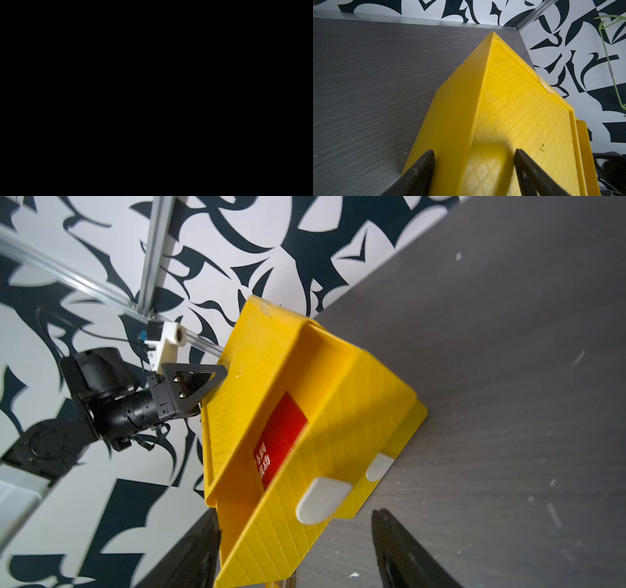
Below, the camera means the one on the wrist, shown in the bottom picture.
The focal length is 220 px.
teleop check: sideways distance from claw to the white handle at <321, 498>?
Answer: 12 millimetres right
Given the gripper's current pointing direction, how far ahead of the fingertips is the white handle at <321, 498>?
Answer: ~40 millimetres
